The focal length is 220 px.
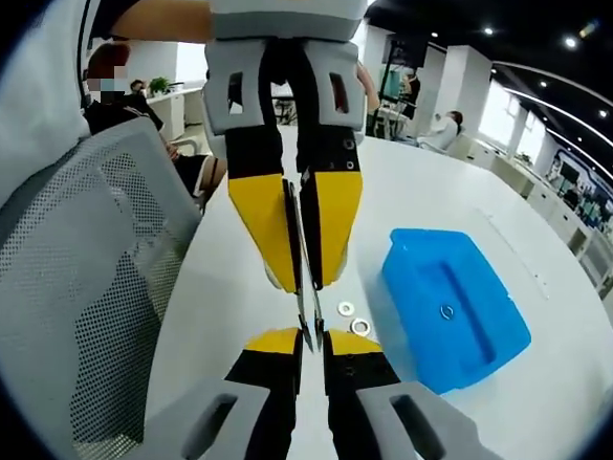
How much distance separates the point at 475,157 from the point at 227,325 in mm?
3851

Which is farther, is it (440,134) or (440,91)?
(440,91)

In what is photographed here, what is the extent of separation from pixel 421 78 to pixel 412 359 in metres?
4.89

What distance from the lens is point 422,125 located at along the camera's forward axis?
3.76 meters

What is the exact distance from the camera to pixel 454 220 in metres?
0.36

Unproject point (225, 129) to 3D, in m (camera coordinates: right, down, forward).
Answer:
(-0.032, -0.040, 0.078)

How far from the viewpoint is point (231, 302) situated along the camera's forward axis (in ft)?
0.62

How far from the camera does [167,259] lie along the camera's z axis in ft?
0.75

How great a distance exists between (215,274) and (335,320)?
12.7cm

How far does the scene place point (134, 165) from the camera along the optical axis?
0.19m

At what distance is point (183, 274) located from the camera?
203 millimetres

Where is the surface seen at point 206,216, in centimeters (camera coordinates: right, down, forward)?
(-13.5, -1.8, 27.9)

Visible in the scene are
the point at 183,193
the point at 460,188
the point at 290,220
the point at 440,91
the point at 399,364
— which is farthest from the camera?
the point at 440,91

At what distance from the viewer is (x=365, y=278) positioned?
23.1 cm

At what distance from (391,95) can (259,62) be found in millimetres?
2014

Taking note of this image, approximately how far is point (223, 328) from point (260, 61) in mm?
191

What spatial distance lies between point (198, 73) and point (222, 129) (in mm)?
4917

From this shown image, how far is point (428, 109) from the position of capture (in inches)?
140.03

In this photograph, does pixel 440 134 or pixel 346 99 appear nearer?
pixel 346 99

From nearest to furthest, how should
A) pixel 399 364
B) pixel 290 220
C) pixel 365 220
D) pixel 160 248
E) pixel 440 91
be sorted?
pixel 290 220, pixel 399 364, pixel 160 248, pixel 365 220, pixel 440 91

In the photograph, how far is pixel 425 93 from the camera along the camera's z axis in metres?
3.38

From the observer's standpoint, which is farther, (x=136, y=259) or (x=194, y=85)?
(x=194, y=85)

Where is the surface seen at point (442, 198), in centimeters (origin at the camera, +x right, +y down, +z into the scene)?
(30.5, -7.1, 42.8)
